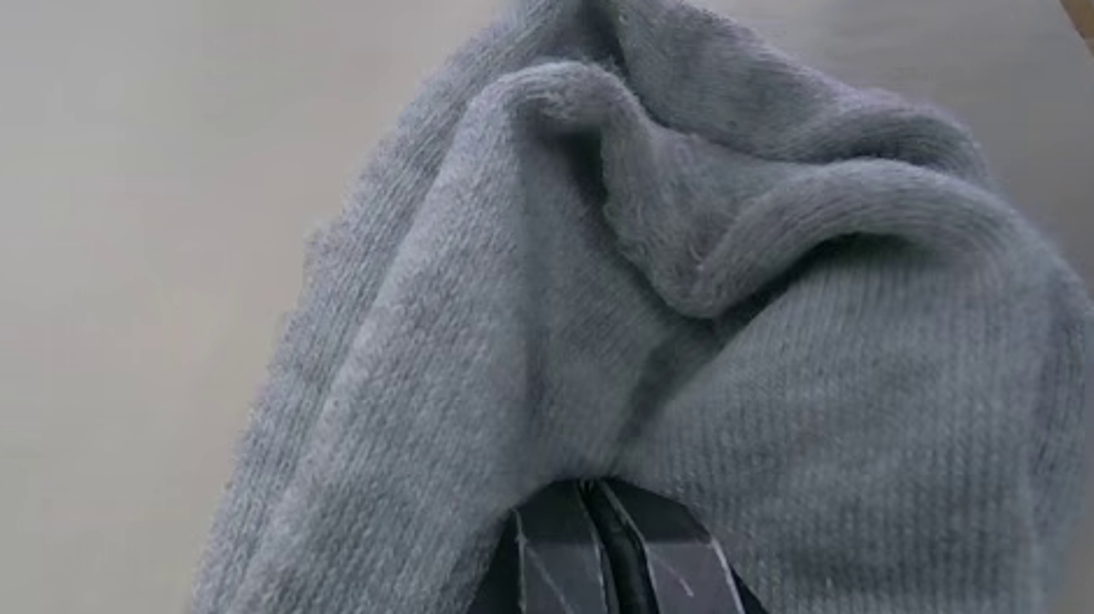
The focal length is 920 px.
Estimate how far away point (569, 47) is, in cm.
11.2
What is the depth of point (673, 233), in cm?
10.4
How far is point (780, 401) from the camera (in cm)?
9.3
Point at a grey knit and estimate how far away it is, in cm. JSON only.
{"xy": [704, 273], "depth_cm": 10.4}
